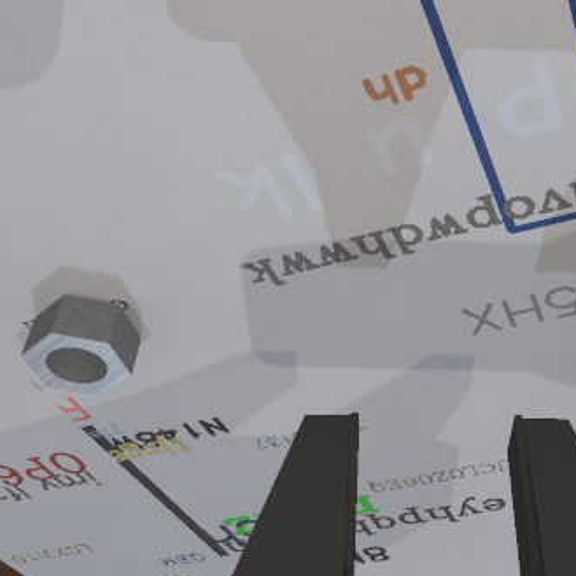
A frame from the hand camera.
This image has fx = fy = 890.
**Is the fingertip distance to the nut shorter than 87 mm?**
yes

**I want to know the distance between the gripper fingertips and point x=407, y=354. I need it in millimeters.**
My estimate: 24 mm.

**how much to nudge the hand left or right for point x=112, y=377
I need it in millimeters.**
I'd say 55 mm left.

